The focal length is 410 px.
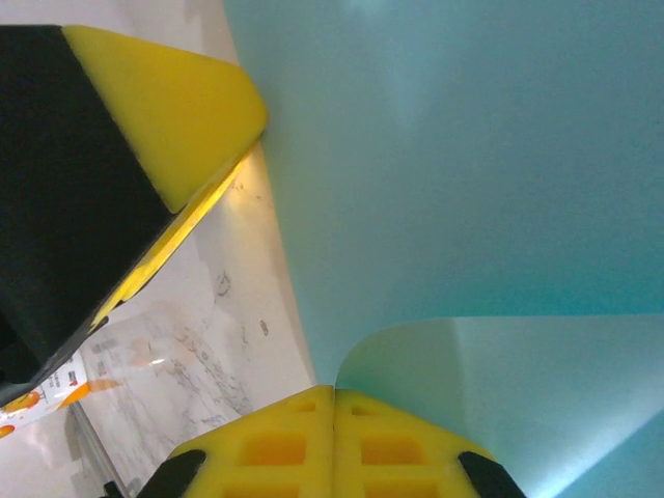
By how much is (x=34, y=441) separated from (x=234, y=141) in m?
0.712

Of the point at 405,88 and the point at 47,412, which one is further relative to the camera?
the point at 47,412

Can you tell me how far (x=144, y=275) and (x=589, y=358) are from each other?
0.095 metres

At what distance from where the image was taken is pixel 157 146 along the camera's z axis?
0.073m

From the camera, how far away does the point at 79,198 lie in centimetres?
6.9

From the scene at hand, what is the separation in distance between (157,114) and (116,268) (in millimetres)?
29

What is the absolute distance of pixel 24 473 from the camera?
1.927ft

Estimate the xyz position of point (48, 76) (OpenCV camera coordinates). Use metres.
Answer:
(-0.047, -0.029, 0.067)

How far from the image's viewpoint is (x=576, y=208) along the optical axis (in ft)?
0.188

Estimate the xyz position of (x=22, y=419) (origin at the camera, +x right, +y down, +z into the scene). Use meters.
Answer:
(-0.303, 0.164, 0.397)

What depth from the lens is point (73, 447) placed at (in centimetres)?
62.5

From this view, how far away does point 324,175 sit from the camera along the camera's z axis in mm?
95

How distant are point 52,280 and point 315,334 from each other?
0.062 metres

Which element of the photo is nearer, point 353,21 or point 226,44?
point 353,21

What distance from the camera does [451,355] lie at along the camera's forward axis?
78mm

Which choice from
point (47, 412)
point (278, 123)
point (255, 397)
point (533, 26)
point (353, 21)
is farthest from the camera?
point (47, 412)

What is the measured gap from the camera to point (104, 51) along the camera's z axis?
7.0 cm

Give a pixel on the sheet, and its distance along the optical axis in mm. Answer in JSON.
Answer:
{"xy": [436, 156], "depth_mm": 72}
